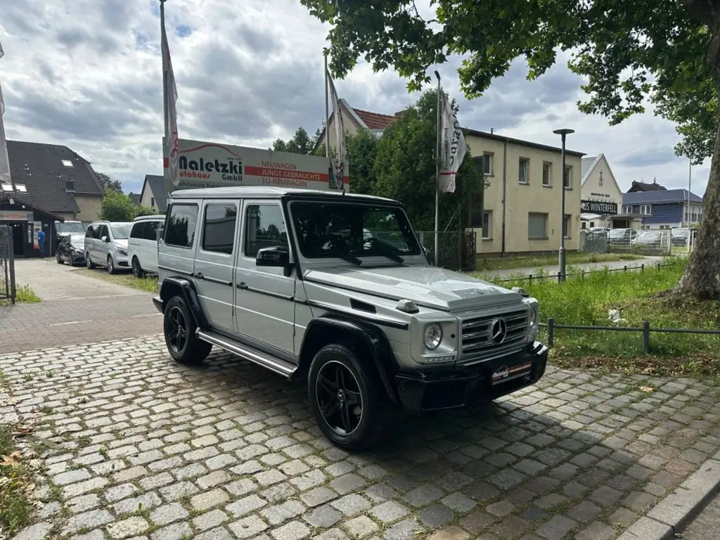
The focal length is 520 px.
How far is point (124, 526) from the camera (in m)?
2.945
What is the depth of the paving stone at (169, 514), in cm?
308.8
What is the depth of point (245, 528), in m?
2.959
